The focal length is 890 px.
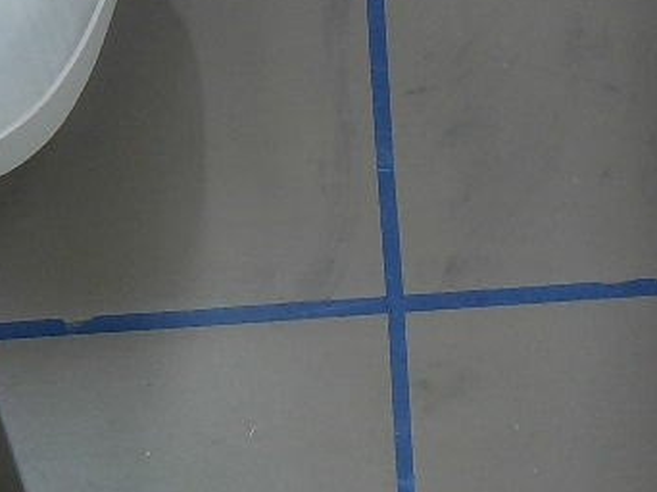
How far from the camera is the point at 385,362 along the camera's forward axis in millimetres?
508

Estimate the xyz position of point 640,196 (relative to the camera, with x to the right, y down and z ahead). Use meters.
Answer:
(0.178, -0.028, 0.507)

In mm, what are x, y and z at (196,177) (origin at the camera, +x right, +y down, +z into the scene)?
(-75, -39, 506)

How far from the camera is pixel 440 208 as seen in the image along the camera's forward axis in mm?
507

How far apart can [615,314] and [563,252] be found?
0.05 m

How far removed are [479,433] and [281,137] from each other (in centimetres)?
20.4

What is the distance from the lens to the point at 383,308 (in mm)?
508

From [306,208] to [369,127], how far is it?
58 millimetres

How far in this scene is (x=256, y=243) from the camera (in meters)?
0.51

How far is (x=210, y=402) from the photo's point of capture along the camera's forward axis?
50.8cm

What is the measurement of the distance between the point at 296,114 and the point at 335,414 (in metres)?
0.17

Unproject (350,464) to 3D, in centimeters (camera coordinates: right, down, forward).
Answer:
(1.3, 12.6, 50.9)

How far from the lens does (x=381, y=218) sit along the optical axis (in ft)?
1.66

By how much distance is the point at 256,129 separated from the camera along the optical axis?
1.657 feet

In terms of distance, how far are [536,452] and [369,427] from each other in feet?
0.32

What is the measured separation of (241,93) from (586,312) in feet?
0.77

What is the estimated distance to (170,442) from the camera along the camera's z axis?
0.51m

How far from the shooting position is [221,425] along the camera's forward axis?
0.51 metres
